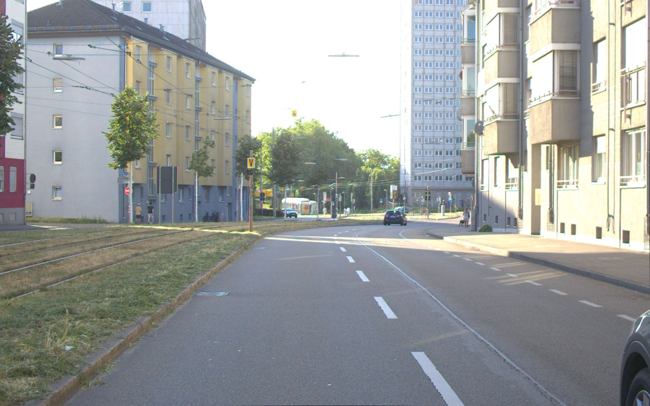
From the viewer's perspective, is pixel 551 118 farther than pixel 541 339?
Yes

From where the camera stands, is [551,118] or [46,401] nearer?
[46,401]

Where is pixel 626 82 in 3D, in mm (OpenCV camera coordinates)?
(8054, -3069, 30756)

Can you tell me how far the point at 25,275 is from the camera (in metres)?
20.7

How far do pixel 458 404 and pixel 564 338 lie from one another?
14.4 feet

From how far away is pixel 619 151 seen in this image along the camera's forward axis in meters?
31.6

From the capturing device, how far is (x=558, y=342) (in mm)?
12162

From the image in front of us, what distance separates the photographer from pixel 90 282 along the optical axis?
19174mm

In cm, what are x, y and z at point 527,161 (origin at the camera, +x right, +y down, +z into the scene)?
(818, -147, 4631)

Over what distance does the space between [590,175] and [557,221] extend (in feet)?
16.4

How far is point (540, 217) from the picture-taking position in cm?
4301

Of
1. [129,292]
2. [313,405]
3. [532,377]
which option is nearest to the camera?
[313,405]

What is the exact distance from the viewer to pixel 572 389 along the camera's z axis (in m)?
9.17

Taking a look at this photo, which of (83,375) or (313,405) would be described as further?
(83,375)

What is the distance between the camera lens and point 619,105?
31.6 m

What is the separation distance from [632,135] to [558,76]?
599cm

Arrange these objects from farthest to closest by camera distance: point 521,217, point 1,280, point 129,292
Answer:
point 521,217 → point 1,280 → point 129,292

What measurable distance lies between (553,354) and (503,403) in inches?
109

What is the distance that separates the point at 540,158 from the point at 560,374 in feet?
111

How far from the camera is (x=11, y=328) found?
12.3 m

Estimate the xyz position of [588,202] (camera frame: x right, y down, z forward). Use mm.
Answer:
(8079, 106, 35253)

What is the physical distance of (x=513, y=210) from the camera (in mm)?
49137

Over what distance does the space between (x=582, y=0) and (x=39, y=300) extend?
23.6 metres
